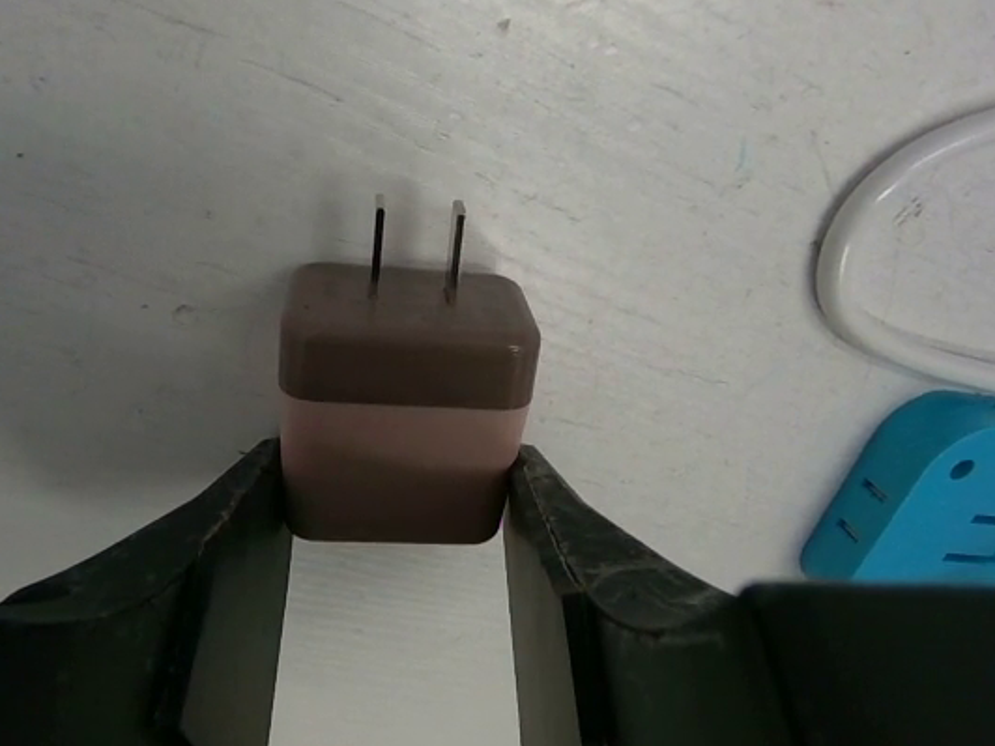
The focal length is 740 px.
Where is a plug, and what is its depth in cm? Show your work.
Pixel: (408, 365)
Endpoints: (279, 365), (533, 375)
Size in the image = √((533 − 279)² + (375 − 365)²) = 254 px
True size ≈ 4.0 cm
Depth = focal length × true size ÷ size in the image = 740 × 4.0 ÷ 254 = 11.7 cm
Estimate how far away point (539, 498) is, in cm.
11.1
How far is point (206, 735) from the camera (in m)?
0.08
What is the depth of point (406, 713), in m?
0.20
